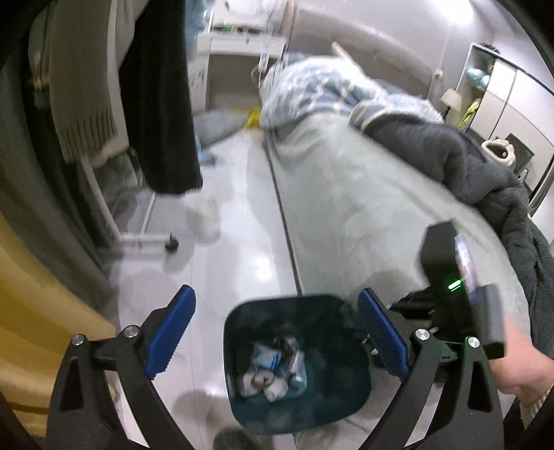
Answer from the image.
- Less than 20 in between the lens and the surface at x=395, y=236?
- yep
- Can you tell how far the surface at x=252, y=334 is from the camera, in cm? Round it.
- Roughly 46 cm.
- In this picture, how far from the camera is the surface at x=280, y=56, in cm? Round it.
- Maybe 107 cm.
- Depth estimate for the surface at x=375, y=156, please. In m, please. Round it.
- 0.41 m, roughly.
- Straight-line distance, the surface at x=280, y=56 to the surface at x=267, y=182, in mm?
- Straight line: 929 mm.
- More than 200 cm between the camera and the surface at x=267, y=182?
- nope
